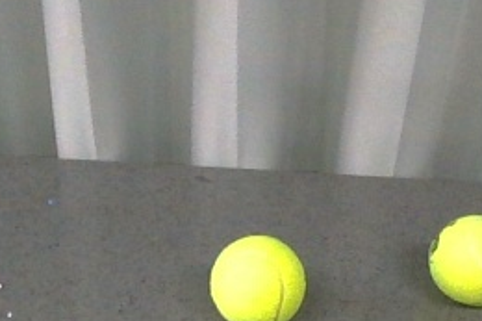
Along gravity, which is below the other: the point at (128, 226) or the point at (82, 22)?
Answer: the point at (128, 226)
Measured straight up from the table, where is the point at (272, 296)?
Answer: about 4.1 cm
